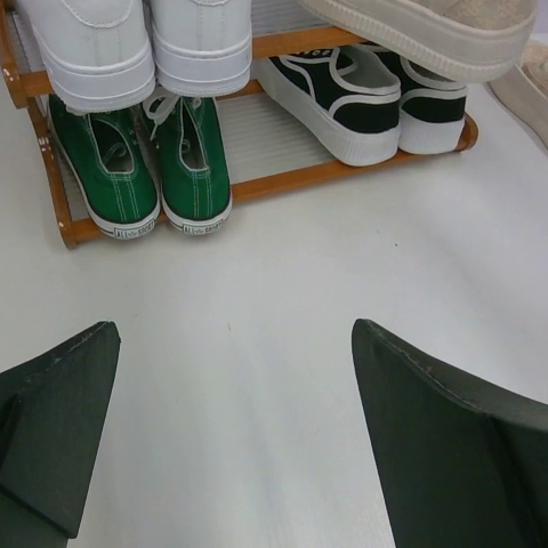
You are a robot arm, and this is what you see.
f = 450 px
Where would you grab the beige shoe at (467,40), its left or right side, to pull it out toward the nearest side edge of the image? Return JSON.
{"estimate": "right"}

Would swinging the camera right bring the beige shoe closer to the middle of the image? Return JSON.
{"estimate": "yes"}

